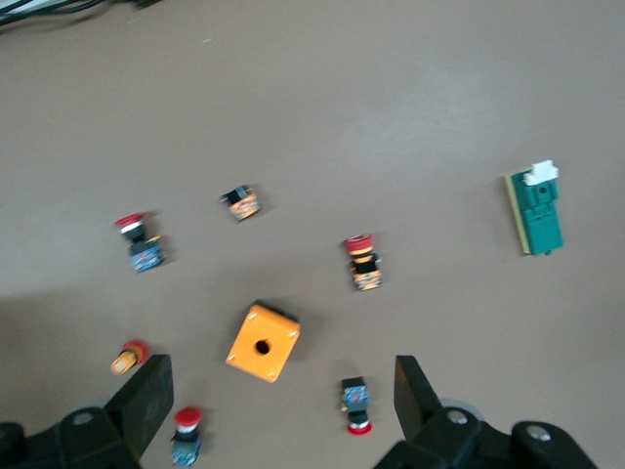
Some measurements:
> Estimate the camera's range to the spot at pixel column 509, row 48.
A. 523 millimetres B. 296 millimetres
A.
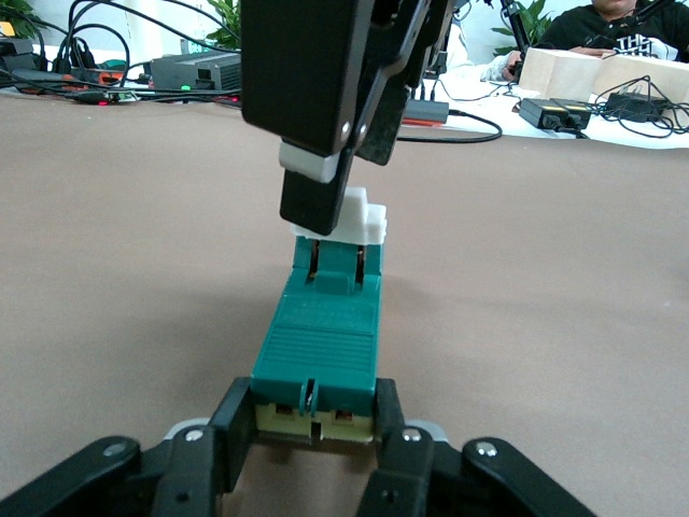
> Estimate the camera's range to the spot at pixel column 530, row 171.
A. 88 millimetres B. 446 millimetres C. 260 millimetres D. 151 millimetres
B.
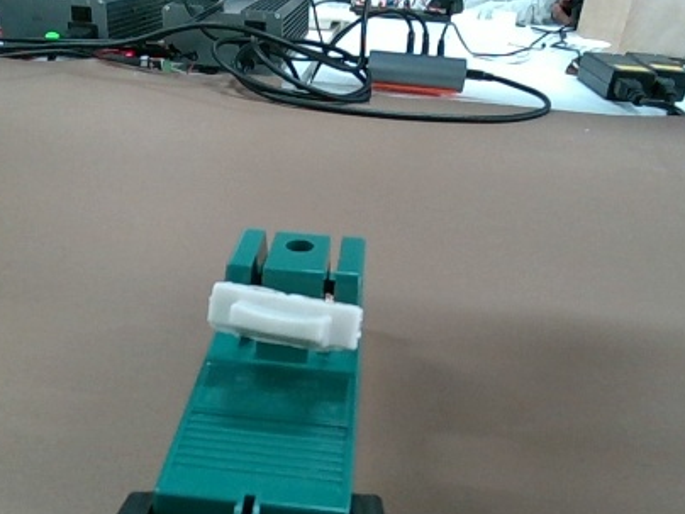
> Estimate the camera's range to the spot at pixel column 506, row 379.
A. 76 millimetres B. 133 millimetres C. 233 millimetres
C.
